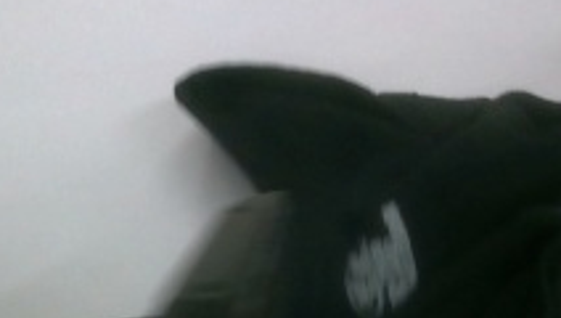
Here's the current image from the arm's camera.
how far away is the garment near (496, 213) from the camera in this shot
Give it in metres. Approx. 0.169 metres.
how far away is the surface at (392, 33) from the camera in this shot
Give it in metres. Approx. 0.281 metres.
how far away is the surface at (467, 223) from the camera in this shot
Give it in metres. Approx. 0.169 metres.
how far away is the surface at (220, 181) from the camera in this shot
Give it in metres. Approx. 0.223 metres.
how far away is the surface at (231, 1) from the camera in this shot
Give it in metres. Approx. 0.290 metres.
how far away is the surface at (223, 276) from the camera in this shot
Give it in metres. Approx. 0.080 metres.
